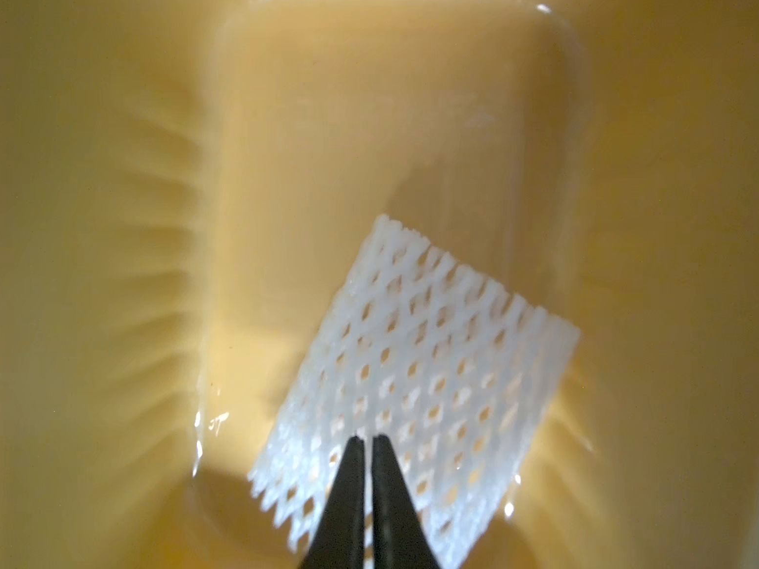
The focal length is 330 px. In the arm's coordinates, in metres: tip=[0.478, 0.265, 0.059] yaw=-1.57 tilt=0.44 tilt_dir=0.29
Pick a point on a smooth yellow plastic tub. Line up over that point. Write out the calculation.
Smooth yellow plastic tub: pixel (198, 128)
Going straight down, the gripper lands at: (370, 411)
Gap right in the image ≈ -0.064 m
Gap up in the image ≈ 0.097 m
Image right, in the arm's axes = (cos(yaw), sin(yaw)) = (cos(-1.57), sin(-1.57)) = (0.001, -1.000)
Image up, in the arm's axes = (-sin(yaw), cos(yaw)) = (1.000, 0.001)
Move = gap right × image right + gap up × image up = -0.064 × (0.001, -1.000) + 0.097 × (1.000, 0.001) = (0.097, 0.064) m
Target = tip + move = (0.478, 0.265) + (0.097, 0.064) = (0.575, 0.329) m
Length of the move = √(0.097² + 0.064²) = 0.116 m
Already lined up (within 0.02 m)? 0.116 ≥ 0.02, so no
